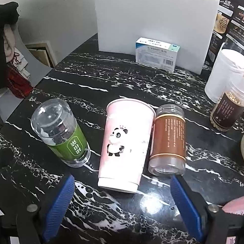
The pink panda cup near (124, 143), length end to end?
Roughly 5.5 in
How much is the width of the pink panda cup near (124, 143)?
Roughly 2.8 in
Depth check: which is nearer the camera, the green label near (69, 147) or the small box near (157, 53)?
The green label
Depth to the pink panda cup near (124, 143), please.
Roughly 8.7 in
